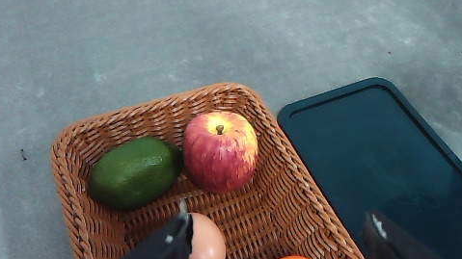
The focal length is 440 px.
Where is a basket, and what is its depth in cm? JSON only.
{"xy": [280, 217], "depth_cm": 41.4}
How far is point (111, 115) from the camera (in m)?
0.42
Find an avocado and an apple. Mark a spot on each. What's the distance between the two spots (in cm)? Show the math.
Avocado: pixel (136, 171), depth ≈ 38.3 cm
Apple: pixel (219, 145), depth ≈ 38.3 cm
Gap in the image plane ≈ 7.5 cm
Depth gap = 38.3 − 38.3 = 0.0 cm
Distance = √(gap in the image plane² + depth gap²) = √(7.5² + 0.0²) = 7.5 cm
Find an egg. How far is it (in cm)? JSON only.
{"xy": [206, 258], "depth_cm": 35.4}
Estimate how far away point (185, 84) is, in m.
0.54
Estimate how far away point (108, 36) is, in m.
0.58
